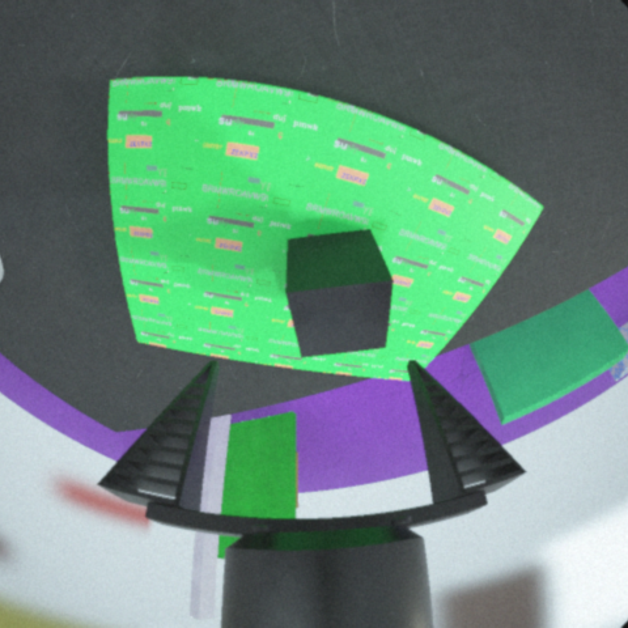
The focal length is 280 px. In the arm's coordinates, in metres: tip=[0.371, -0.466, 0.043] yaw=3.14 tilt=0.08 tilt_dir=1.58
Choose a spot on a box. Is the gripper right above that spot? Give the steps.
Box: at (275, 183)
Going straight down, the gripper lands at: (313, 331)
Offset right in the image ~ -0.019 m
Offset up in the image ~ 0.056 m
Image right, in the arm's axes = (cos(yaw), sin(yaw)) = (cos(3.14), sin(3.14)) = (-1.000, 0.002)
Image up, in the arm's axes = (-sin(yaw), cos(yaw)) = (-0.002, -1.000)
Move = offset right * image right + offset up * image up = -0.019 * (-1.000, 0.002) + 0.056 * (-0.002, -1.000) = (0.019, -0.056) m
Target = tip + move = (0.371, -0.466) + (0.019, -0.056) = (0.390, -0.522) m
Length of the move = sqrt(0.019**2 + (-0.056)**2) = 0.059 m
Lined up (within 0.02 m)? 0.059 >= 0.02, so no
